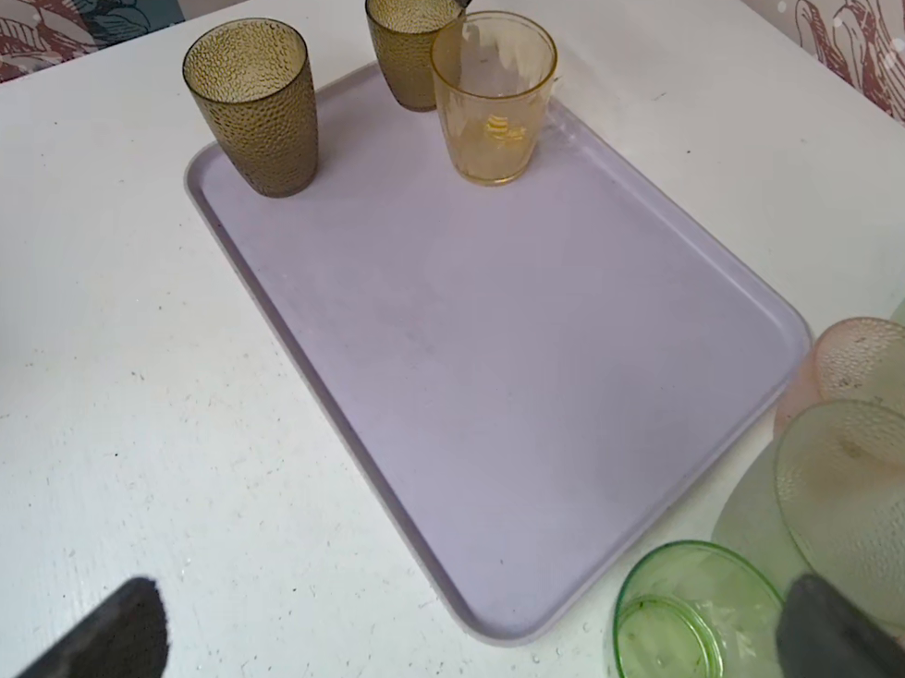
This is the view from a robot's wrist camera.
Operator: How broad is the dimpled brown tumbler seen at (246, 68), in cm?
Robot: Around 6.8 cm
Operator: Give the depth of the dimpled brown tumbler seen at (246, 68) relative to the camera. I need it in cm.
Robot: Around 43.6 cm
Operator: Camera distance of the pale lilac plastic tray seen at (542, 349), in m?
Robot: Around 0.393 m
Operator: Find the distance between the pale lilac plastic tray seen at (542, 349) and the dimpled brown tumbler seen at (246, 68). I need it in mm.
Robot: Around 272 mm
